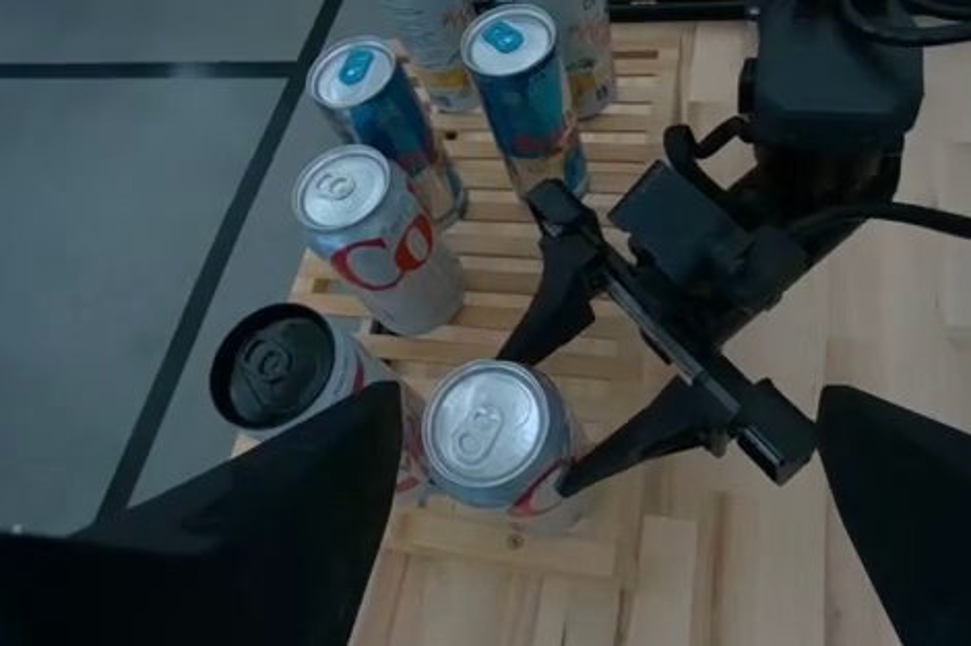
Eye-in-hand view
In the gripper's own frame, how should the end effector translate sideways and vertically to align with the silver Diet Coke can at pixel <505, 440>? 3.5cm to the left / 8.6cm down
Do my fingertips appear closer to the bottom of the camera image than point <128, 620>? no
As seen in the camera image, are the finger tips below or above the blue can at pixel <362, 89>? below
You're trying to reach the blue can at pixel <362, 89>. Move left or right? left
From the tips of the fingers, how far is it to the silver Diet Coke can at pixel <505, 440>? about 16.5cm
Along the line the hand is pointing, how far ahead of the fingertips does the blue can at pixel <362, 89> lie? about 27.9cm
